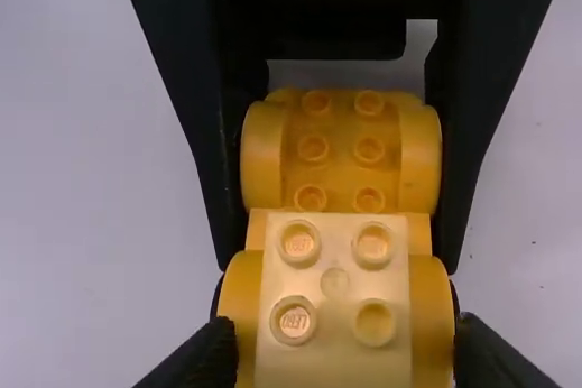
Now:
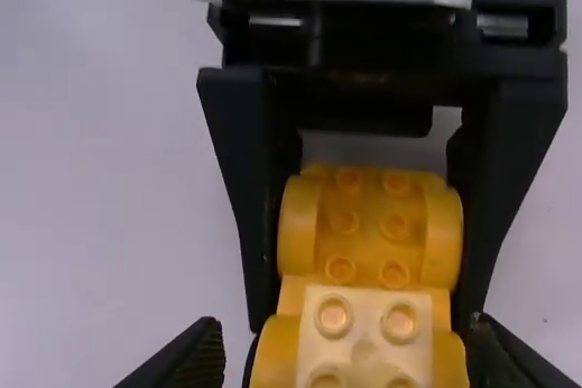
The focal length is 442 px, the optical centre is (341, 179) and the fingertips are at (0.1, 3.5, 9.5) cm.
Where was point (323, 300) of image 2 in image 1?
[286, 227]
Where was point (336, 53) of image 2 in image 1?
out of view
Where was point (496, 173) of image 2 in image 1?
[475, 78]
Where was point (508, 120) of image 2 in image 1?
[487, 17]
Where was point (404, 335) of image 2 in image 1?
[377, 259]
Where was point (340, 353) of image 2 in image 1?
[307, 282]
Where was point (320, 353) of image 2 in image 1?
[285, 283]
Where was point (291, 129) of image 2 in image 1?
[255, 57]
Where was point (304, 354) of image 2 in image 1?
[268, 285]
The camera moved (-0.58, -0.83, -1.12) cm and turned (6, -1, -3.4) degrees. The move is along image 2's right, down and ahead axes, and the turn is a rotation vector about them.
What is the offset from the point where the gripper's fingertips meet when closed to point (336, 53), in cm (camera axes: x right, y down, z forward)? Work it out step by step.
Same point in image 1: out of view, so can't triangulate
Depth by eye ≈ 11.4 cm
Right of the camera = (x − centre x) × depth / focal length = (336 − 341) × 11.4 / 442 = -0.1 cm
Down from the camera = (y − centre y) × depth / focal length = (53 − 179) × 11.4 / 442 = -3.2 cm
From the fingertips = (right, down, depth) − fingertips = (-0.1, -3.2, 11.4) − (0.1, 3.5, 9.5) = (-0.2, -6.7, 1.9) cm
Between the fingers? no
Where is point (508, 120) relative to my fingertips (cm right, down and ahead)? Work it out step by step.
Same point in image 1: (487, 17)
Lens distortion: small
Corrected for the turn = (487, 17) rotated by (-6, 1, 3.4) degrees = (499, 76)
Shift in y = 76 − 120 = -44 px
Pixels from centre = 76 − 179 = -103 px
Depth = (focal length × move down − pixels from centre × move ahead) / shift = (442 × (-0.83) − (-103) × (-1.12)) / (-44) = (-366.86 − 115.36) / (-44) = -482.22 / (-44) = 11.0 cm
Right of the camera = (x − centre x) × depth / focal length = (508 − 341) × 11.0 / 442 = 4.2 cm
Down from the camera = (y − centre y) × depth / focal length = (120 − 179) × 11.0 / 442 = -1.5 cm
From the fingertips = (right, down, depth) − fingertips = (4.2, -1.5, 11.0) − (0.1, 3.5, 9.5) = (4.1, -5.0, 1.5) cm
Between the fingers? no
